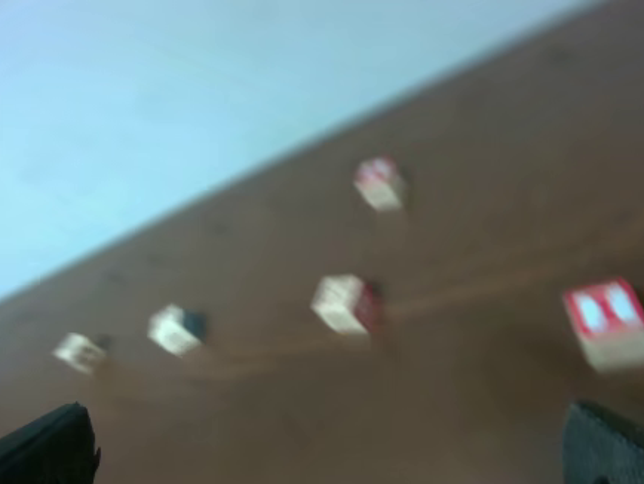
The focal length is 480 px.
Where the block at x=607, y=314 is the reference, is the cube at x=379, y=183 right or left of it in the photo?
left

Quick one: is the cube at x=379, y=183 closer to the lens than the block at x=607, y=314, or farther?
farther

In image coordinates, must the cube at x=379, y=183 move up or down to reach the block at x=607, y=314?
down

